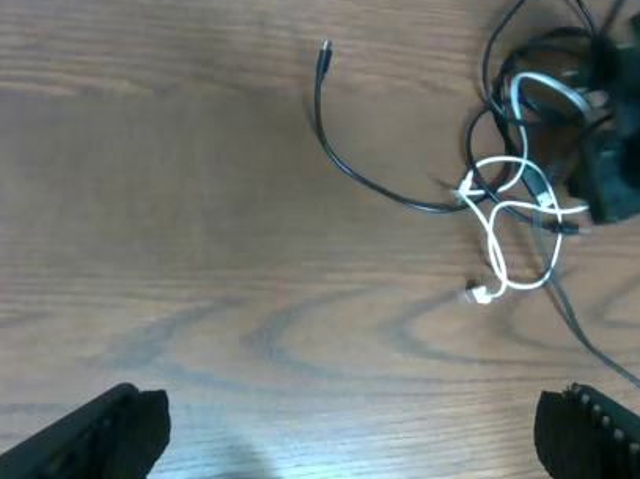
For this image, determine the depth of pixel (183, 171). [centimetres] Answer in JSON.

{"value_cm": 43.4}

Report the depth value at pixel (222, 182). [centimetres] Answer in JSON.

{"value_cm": 43.6}

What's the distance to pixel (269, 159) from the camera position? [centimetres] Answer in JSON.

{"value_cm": 44.5}

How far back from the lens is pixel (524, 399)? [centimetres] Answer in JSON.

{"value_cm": 42.6}

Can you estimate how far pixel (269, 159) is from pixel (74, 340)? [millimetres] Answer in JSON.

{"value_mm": 208}

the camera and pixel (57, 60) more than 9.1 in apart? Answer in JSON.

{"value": true}

